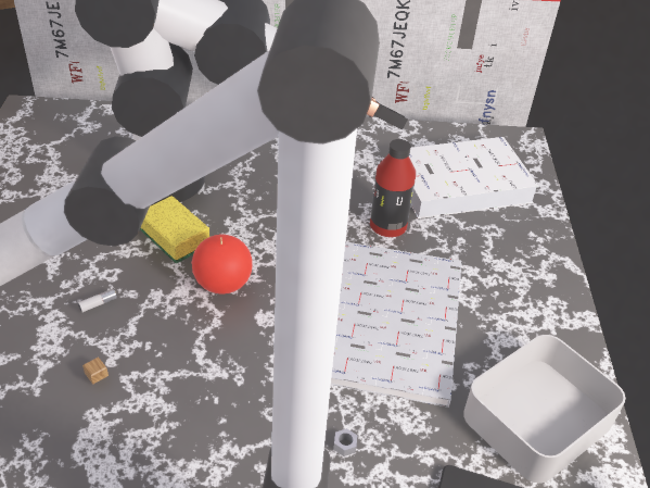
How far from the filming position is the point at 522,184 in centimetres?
124.7

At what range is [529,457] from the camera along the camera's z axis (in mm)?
885

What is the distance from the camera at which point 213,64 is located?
111.4cm

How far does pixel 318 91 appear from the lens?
0.40 metres

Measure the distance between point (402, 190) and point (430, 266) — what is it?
0.379 feet

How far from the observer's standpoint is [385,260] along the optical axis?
44.63 inches

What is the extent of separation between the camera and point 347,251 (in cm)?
114.2

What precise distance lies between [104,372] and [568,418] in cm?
56.9

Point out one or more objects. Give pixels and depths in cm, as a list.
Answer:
- sponge (174, 228): 112.5 cm
- block (96, 370): 95.8 cm
- book (469, 177): 125.1 cm
- bin (543, 407): 97.8 cm

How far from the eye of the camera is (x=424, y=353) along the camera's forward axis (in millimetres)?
1013

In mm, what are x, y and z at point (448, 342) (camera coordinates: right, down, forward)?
(160, 128, 1028)

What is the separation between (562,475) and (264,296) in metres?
0.44

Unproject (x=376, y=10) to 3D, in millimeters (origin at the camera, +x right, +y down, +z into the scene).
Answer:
(92, -423, 1430)

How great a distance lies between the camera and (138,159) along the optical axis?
53.7cm

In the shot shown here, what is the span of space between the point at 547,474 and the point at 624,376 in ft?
3.89
